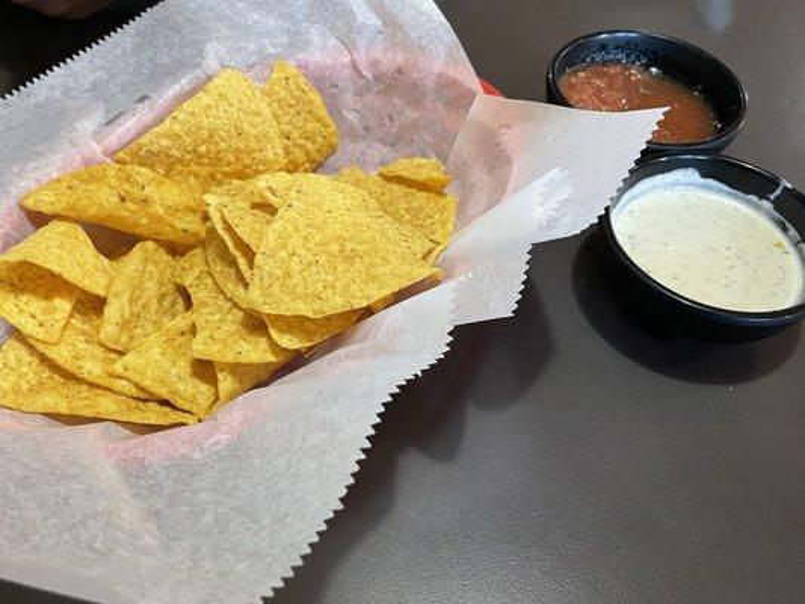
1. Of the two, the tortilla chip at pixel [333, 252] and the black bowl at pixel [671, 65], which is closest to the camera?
the tortilla chip
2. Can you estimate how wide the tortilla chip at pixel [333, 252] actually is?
6.7 cm
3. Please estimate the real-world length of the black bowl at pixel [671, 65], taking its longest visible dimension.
9.0 cm
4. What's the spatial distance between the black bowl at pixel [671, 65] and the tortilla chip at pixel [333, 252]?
21.9 cm
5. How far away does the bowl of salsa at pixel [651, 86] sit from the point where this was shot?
58.8 cm
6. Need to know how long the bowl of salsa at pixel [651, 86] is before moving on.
9.5 cm
